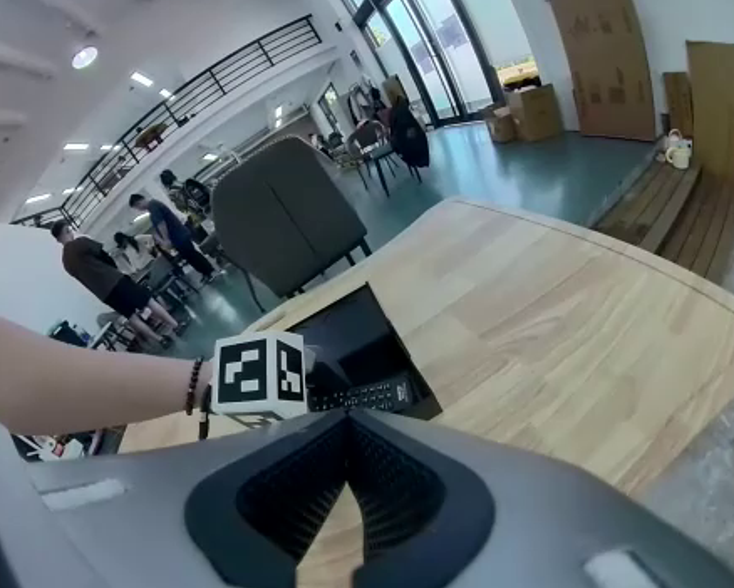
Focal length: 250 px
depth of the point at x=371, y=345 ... 0.354 m
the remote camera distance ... 0.328 m
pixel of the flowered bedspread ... Not in view
